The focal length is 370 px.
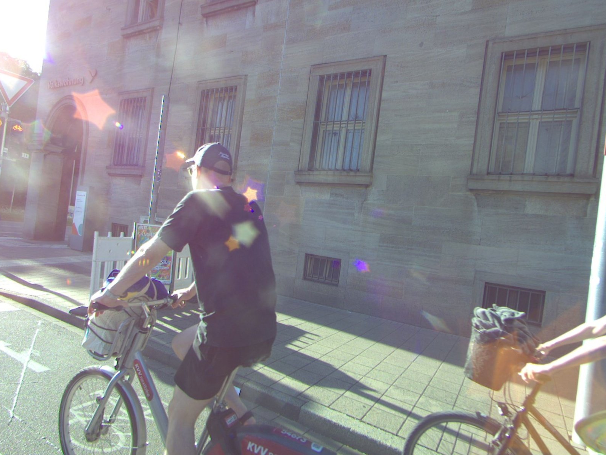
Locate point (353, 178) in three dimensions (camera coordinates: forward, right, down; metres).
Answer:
(7.27, 0.97, -0.92)

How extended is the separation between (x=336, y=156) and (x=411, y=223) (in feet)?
7.17

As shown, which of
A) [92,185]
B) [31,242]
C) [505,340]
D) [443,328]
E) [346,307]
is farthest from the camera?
[31,242]

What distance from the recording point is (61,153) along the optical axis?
1374 cm

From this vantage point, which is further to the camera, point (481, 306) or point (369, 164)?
point (369, 164)

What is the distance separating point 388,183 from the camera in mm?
7036

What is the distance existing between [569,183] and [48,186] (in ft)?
50.8

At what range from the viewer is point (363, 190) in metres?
7.26

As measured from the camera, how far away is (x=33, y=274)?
301 inches

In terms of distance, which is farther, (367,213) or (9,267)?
(9,267)

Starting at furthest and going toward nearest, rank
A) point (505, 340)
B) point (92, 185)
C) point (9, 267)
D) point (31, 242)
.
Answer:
point (31, 242)
point (92, 185)
point (9, 267)
point (505, 340)

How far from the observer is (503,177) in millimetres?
6032

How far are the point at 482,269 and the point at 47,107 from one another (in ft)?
49.2

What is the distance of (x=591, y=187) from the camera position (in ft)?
18.2

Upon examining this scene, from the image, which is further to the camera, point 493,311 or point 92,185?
point 92,185

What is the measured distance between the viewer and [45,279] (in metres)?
7.28

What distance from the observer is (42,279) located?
7269 millimetres

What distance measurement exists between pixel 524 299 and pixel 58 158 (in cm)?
1523

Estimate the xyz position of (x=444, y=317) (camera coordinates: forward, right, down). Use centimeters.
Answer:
(636, 239, 146)

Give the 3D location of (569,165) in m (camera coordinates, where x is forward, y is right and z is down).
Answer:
(5.99, 4.13, -0.93)

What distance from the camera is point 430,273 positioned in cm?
657

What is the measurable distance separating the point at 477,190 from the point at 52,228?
14.4 m

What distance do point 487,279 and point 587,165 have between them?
82.0 inches
